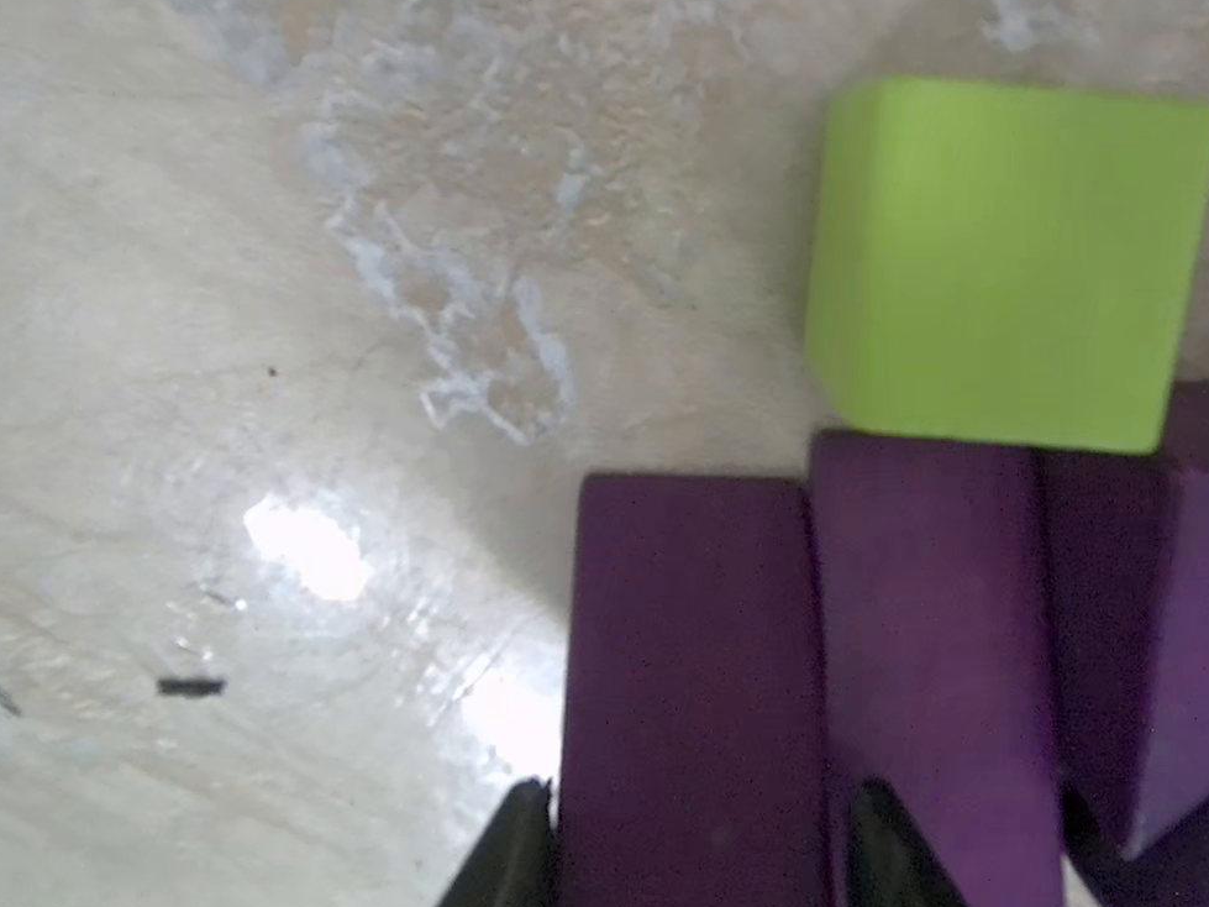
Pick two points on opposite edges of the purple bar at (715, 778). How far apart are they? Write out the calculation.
Real size ~ 2.9 cm
Edge pixels: (557, 778), (825, 778)
Size in the image = 825 - 557 = 268 px
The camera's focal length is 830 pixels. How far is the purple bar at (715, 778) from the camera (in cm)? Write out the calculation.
Depth = focal length * real size / size in the image = 830 * 2.9 / 268 = 9.0 cm
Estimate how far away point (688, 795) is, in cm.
8.8
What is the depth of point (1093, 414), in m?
0.077
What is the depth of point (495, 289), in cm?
10.3
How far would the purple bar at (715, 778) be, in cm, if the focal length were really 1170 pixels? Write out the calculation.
Depth = focal length * real size / size in the image = 1170 * 2.9 / 268 = 12.7 cm
